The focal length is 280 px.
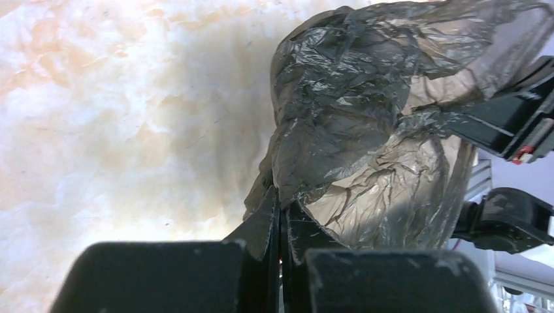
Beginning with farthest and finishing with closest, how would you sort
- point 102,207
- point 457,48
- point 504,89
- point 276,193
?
point 504,89 → point 457,48 → point 102,207 → point 276,193

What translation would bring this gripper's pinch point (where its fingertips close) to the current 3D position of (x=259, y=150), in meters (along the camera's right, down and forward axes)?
(-0.023, -0.026, 0.136)

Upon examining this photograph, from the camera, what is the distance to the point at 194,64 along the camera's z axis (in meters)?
0.244

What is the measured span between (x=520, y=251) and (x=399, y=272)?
0.504 meters

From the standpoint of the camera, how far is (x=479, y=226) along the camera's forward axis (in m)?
0.412

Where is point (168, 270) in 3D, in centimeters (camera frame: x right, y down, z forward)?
(-1.3, 1.3, 3.2)

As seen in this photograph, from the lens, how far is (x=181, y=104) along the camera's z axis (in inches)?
9.38

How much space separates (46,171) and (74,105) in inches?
1.86

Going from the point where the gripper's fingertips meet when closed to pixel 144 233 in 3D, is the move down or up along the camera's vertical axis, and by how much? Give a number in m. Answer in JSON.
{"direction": "down", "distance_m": 0.042}

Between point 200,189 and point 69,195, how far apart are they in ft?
0.308

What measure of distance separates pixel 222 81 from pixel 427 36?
17.4cm

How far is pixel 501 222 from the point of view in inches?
15.21

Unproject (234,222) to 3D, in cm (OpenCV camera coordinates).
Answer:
(-4.5, 6.3, 26.9)

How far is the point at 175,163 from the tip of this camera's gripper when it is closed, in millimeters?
125

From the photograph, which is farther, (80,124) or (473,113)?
(473,113)

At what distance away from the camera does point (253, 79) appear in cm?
28.0

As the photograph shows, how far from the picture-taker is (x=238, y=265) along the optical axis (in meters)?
0.034

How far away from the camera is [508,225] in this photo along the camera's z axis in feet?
1.256

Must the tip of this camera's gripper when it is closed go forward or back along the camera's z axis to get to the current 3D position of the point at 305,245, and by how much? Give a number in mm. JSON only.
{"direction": "back", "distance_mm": 71}

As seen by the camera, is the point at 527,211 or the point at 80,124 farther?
the point at 527,211

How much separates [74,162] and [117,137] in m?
0.032

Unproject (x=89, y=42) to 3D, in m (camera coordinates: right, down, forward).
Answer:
(-0.136, -0.081, 0.198)

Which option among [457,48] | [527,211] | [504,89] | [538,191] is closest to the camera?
[457,48]

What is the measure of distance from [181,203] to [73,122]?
9.9cm

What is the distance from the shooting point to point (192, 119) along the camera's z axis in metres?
0.244

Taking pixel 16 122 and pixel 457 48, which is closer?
pixel 16 122

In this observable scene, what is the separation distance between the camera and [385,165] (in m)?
0.223
